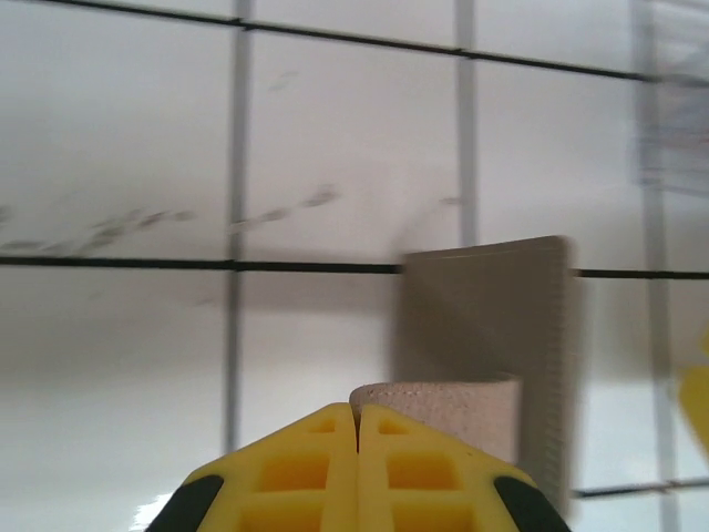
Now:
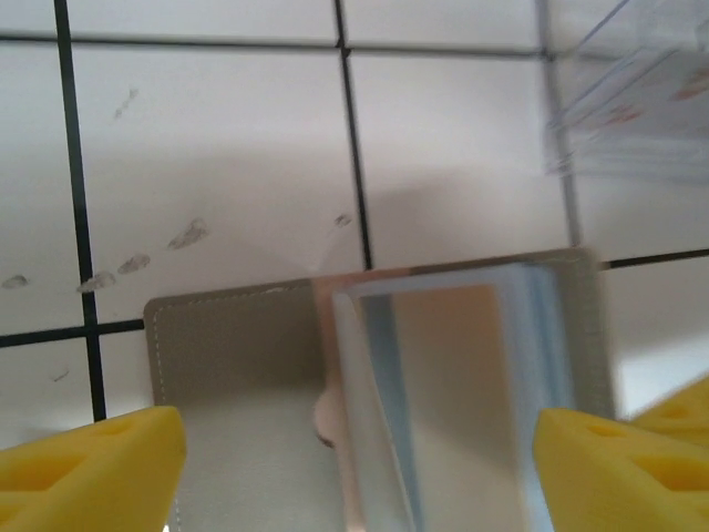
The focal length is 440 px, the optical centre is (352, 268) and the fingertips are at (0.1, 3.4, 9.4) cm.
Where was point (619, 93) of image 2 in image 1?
out of view
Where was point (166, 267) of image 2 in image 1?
[301, 221]
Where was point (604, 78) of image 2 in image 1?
[700, 102]
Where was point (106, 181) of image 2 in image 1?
[262, 142]
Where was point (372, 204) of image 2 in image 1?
[483, 193]
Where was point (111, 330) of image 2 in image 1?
[249, 268]
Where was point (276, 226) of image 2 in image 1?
[395, 199]
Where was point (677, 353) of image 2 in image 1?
out of view
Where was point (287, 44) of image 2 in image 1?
[415, 46]
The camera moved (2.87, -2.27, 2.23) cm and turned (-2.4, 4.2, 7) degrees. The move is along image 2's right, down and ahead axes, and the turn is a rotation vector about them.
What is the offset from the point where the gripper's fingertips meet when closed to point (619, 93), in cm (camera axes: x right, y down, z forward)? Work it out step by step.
Same point in image 1: out of view, so can't triangulate
Estimated depth ≈ 18.0 cm
Right of the camera ≈ 11.1 cm
Down from the camera ≈ -7.3 cm
From the fingertips = (right, down, depth) - fingertips = (11.1, -7.3, 18.0) - (0.1, 3.4, 9.4) = (11.0, -10.7, 8.6) cm
Between the fingers? no
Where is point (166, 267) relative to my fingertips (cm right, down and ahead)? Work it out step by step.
Same point in image 1: (301, 221)
Lens distortion: small
Corrected for the turn = (301, 221) rotated by (2.4, -4.2, -7) degrees = (261, 210)
Disparity in x = 261 - 166 = 95 px
Pixels from centre = 261 - 352 = -91 px
Depth = (focal length * move right - pixels from centre * move ahead) / disparity = (440 * 2.87 - (-91) * 2.23) / 95 = (1262.8 - (-202.93)) / 95 = 1465.73 / 95 = 15.4 cm
Right of the camera = (x - centre x) * depth / focal length = (166 - 352) * 15.4 / 440 = -6.5 cm
Down from the camera = (y - centre y) * depth / focal length = (267 - 268) * 15.4 / 440 = 0.0 cm
From the fingertips = (right, down, depth) - fingertips = (-6.5, 0.0, 15.4) - (0.1, 3.4, 9.4) = (-6.6, -3.4, 6.0) cm
Between the fingers? no
